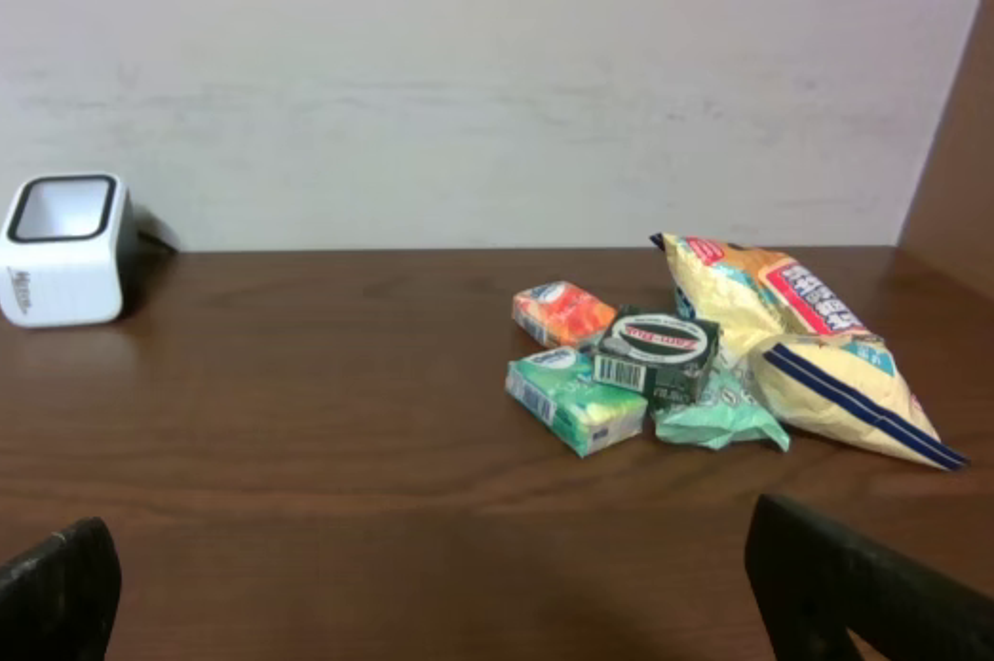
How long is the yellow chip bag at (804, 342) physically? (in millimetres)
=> 196 mm
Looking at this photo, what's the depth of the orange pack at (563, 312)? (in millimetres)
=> 456 mm
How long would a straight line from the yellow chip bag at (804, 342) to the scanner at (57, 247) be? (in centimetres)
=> 49.0 cm
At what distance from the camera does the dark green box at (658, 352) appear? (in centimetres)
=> 36.7 cm
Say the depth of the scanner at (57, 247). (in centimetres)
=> 43.8 cm
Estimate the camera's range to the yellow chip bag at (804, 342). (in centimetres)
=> 34.8 cm
